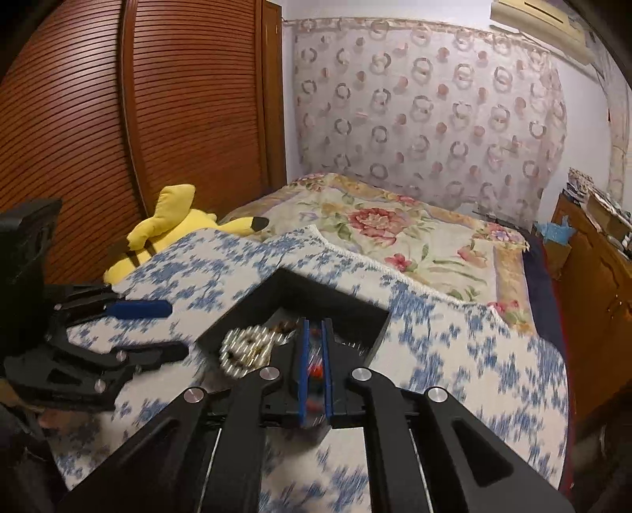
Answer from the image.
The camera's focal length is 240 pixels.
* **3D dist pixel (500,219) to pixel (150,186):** 2.242 meters
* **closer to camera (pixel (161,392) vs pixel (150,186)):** Pixel (161,392)
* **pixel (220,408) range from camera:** 0.067 meters
